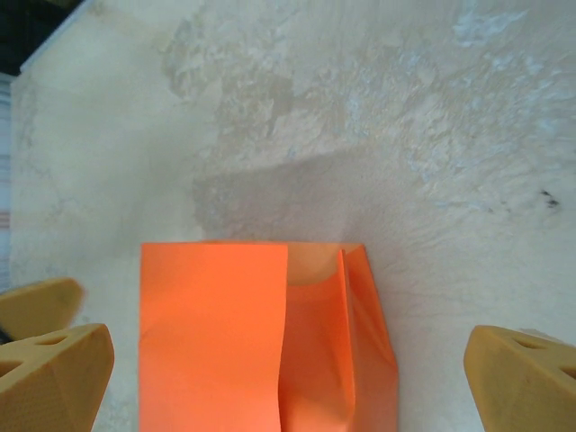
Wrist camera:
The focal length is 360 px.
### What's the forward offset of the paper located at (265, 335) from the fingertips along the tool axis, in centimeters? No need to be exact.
5 centimeters

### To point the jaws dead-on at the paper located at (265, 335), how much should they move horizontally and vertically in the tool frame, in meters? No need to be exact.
Left 0.01 meters, down 0.05 meters

